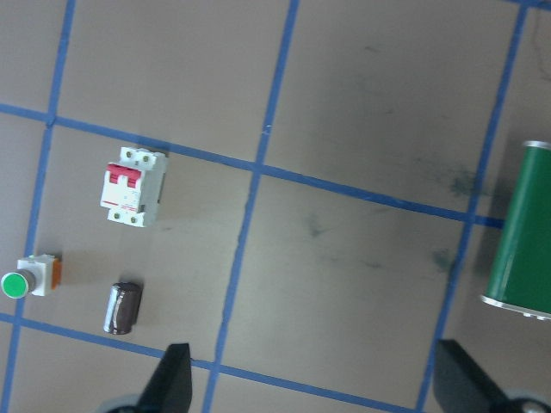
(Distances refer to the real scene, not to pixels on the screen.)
Query: Let me check the distance from the spot at (476, 99) to the spot at (227, 50). Say it as you would aloud.
Result: Twenty-eight centimetres.
Query: Quick one: how much further out is the spot at (268, 14) than the spot at (440, 365)? Say it as you would aloud.
Result: Thirty centimetres.
Query: Depth to the spot at (221, 306), please. Say it as you would aloud.
Result: Forty-seven centimetres.
Query: How long would a straight line from the spot at (268, 14) to the spot at (440, 365) be? Say it as you would aloud.
Result: Forty-one centimetres.
